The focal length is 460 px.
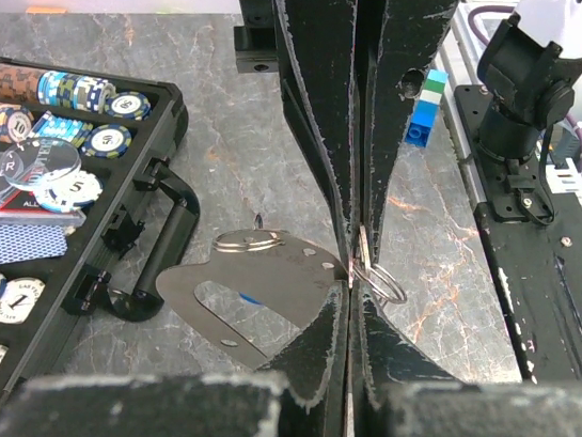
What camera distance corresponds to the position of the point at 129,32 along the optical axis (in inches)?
24.86

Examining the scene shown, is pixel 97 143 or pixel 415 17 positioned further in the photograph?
pixel 97 143

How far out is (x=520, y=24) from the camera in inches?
14.96

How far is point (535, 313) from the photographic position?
1.278 ft

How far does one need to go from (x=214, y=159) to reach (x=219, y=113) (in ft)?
0.227

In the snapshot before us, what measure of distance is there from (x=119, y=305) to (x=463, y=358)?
0.282 meters

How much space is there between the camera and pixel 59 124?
45.1 centimetres

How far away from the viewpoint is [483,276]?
16.34 inches

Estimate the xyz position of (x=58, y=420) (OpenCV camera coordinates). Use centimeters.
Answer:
(-1.6, 1.4, 3.4)

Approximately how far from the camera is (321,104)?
140 millimetres

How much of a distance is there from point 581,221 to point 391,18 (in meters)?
0.425

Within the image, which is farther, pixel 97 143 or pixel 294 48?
pixel 97 143

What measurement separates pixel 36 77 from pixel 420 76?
17.52 inches

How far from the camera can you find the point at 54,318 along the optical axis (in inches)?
13.80

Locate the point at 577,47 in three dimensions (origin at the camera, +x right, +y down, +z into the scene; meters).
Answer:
(0.236, -0.142, 0.355)

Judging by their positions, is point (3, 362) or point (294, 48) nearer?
point (294, 48)

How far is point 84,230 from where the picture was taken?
1.274 feet

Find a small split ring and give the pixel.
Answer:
[383,283]
